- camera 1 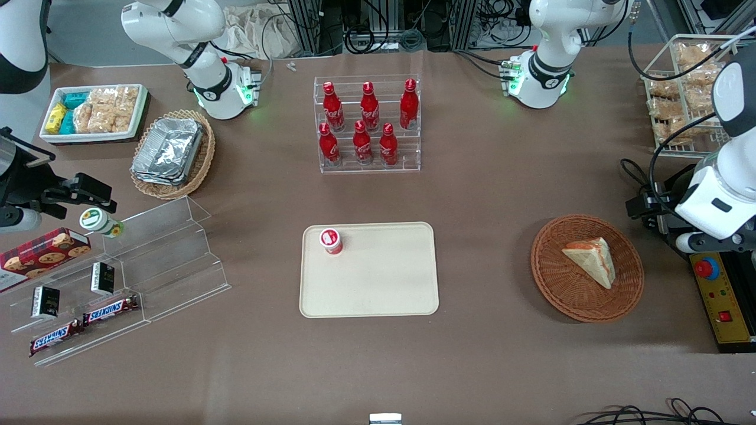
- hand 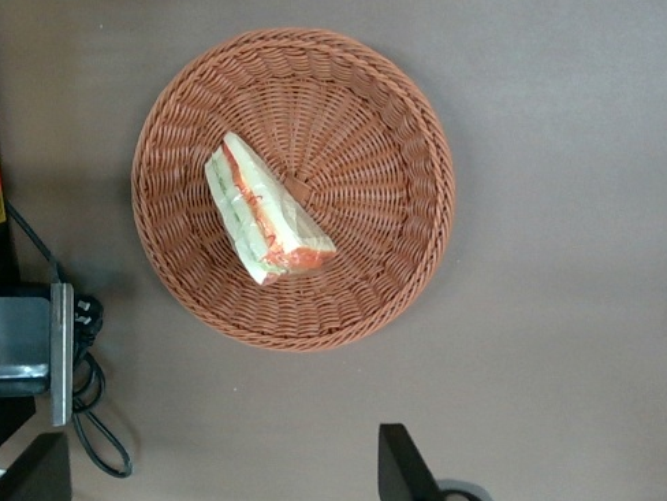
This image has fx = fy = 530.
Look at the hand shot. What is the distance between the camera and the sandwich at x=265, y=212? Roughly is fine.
433mm
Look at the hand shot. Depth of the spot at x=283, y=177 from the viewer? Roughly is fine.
513mm
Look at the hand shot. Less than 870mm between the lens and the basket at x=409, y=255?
yes
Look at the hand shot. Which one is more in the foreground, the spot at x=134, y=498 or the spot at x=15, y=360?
the spot at x=15, y=360
